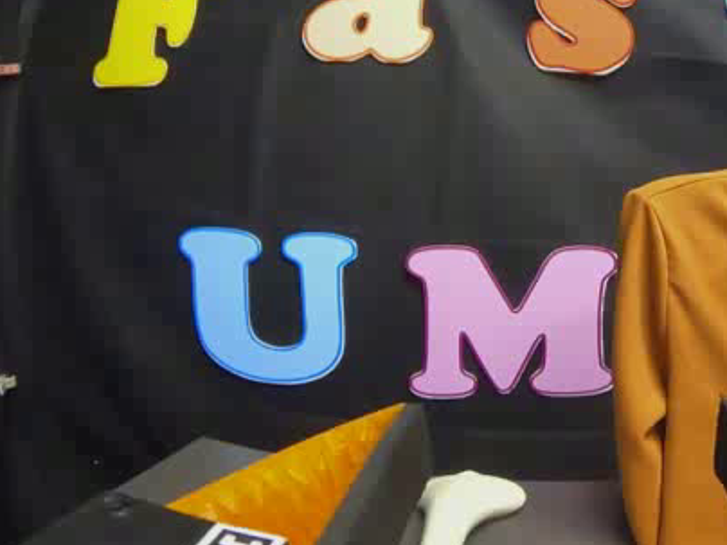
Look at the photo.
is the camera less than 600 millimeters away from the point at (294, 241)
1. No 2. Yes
1. No

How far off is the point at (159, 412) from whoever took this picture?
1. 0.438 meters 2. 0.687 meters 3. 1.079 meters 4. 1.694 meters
3. 1.079 meters

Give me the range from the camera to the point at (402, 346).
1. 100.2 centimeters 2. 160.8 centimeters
1. 100.2 centimeters

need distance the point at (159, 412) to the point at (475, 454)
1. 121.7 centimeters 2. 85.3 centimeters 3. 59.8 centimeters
3. 59.8 centimeters

